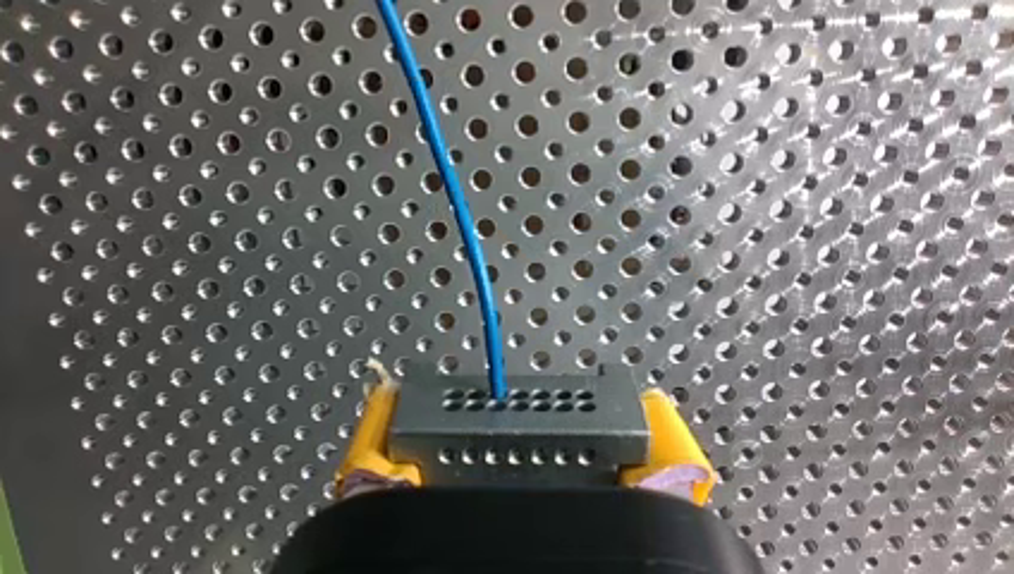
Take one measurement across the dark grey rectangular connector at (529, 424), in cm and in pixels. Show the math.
True size ~ 4.3 cm
Edge pixels: (393, 424), (644, 424)
Apparent size = 644 - 393 = 251 px
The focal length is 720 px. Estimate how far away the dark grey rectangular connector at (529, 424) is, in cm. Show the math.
Distance = focal length * true size / apparent size = 720 * 4.3 / 251 = 12.3 cm
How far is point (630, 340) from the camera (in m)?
0.311
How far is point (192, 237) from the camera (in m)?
0.304
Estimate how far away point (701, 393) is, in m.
0.317
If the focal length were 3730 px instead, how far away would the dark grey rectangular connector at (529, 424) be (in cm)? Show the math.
Distance = focal length * true size / apparent size = 3730 * 4.3 / 251 = 63.9 cm
